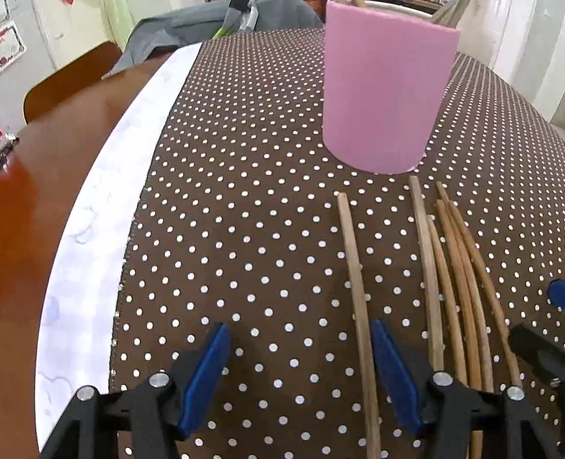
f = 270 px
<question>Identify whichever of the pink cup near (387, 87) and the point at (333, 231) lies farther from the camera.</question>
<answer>point at (333, 231)</answer>
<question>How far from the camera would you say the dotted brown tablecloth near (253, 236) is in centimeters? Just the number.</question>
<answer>13.7</answer>
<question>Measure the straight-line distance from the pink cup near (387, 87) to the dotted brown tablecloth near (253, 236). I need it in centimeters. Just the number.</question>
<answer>10.1</answer>
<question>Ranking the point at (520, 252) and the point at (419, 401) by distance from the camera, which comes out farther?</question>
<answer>point at (520, 252)</answer>
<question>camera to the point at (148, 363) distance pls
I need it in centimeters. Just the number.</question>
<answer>10.2</answer>
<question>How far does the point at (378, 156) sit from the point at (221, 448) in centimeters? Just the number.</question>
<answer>16.8</answer>
